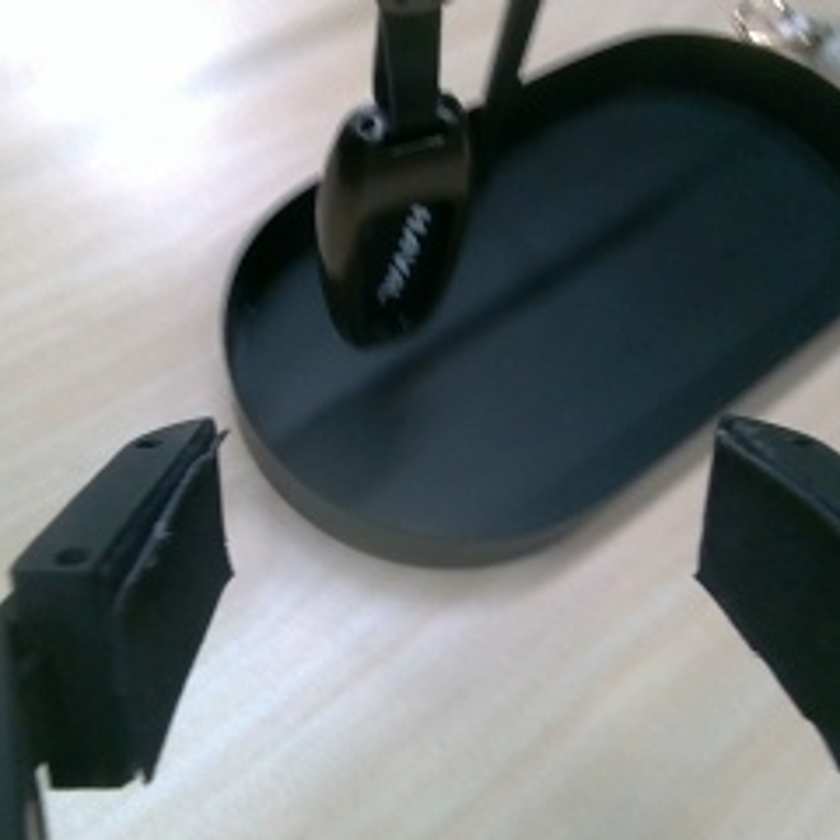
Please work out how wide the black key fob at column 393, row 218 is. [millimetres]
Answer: 38 millimetres
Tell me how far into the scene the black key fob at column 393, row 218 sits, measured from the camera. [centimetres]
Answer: 18.9 centimetres
